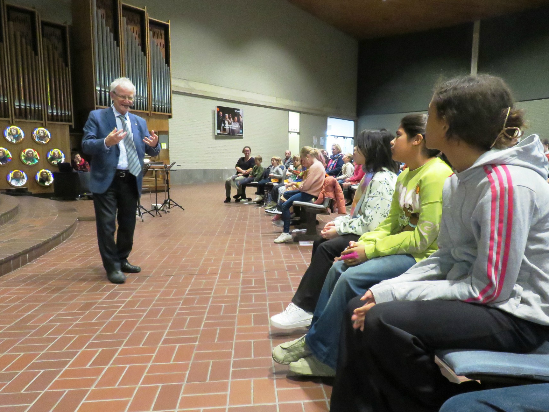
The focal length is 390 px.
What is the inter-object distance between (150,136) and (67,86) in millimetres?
7469

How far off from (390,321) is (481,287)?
305 millimetres

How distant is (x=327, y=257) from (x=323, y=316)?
0.50 meters

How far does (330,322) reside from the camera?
1812mm

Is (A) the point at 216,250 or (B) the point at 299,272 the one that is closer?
(B) the point at 299,272

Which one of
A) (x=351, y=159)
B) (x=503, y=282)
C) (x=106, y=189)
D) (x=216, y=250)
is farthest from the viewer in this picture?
(x=351, y=159)

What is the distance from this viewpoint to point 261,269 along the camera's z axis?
387cm

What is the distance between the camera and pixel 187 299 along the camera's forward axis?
3097 millimetres

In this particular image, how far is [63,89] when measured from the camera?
9.62 meters

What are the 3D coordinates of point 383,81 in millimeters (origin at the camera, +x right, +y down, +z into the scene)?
(5665, -6424, 19827)

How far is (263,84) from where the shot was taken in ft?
51.7

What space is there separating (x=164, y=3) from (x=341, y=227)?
1239 centimetres

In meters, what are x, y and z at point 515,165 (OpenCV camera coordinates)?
(0.76, -0.13, 1.20)

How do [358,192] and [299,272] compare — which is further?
[299,272]

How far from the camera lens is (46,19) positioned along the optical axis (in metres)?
9.67

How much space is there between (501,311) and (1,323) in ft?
9.91

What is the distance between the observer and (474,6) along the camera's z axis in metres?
15.0

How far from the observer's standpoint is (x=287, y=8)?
16.1 meters

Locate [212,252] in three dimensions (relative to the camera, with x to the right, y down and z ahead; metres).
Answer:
(-0.73, 0.55, 4.52)

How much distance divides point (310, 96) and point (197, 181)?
7.73 meters

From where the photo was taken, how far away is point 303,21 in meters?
17.0

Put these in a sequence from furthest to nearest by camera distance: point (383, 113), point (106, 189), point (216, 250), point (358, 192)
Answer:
point (383, 113) → point (216, 250) → point (106, 189) → point (358, 192)

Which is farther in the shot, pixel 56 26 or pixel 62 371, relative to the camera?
pixel 56 26
